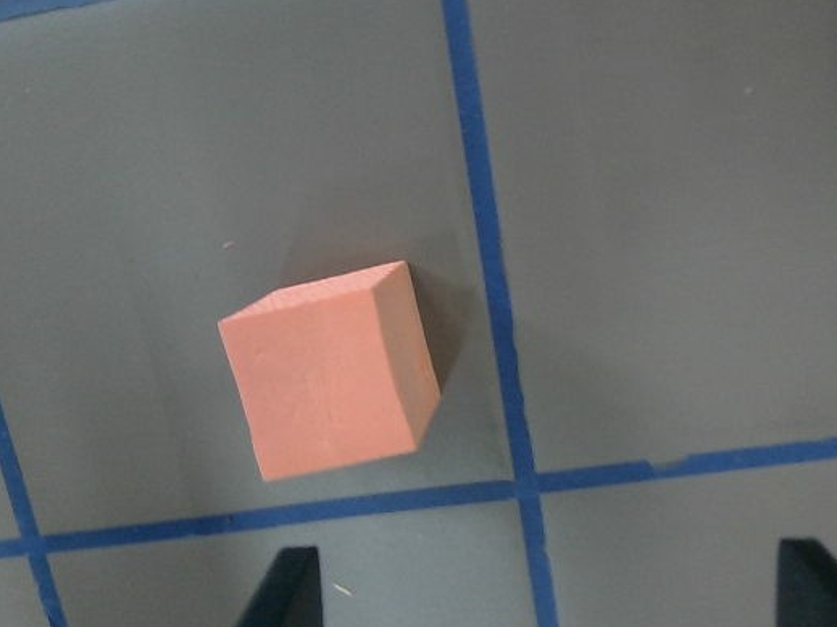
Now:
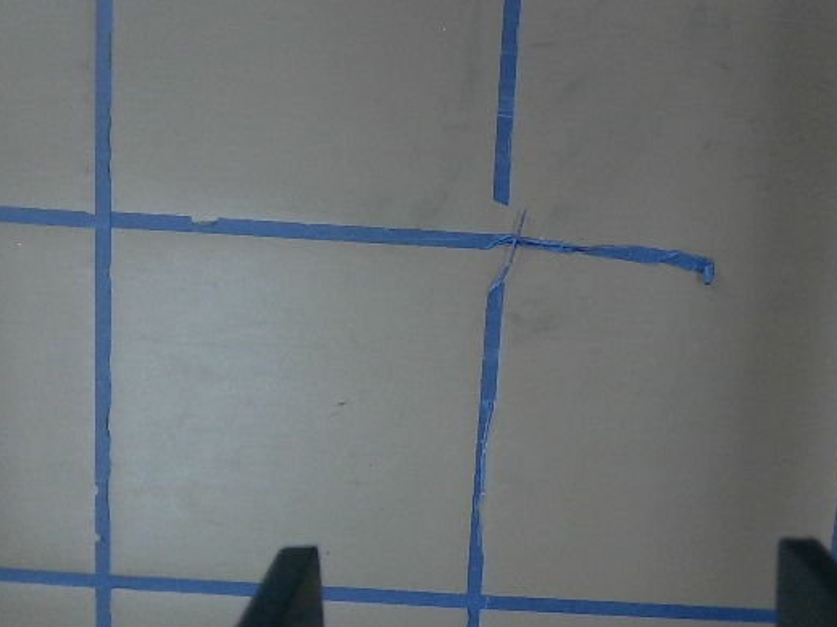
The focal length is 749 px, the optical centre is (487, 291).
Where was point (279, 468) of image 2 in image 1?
out of view
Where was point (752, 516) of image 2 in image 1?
out of view
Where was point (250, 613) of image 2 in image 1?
on the gripper
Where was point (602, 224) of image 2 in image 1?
out of view
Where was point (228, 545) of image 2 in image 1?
out of view
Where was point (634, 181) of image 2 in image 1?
out of view
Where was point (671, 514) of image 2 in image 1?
out of view
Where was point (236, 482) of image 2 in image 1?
out of view
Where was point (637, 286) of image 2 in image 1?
out of view
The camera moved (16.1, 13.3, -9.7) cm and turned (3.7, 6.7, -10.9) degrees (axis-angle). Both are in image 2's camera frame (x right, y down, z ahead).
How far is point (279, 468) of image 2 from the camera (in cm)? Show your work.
Same point in image 1: out of view, so can't triangulate
Depth by eye ≈ 48.5 cm
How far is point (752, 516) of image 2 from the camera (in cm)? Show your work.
Same point in image 1: out of view, so can't triangulate
Depth by eye ≈ 49.2 cm
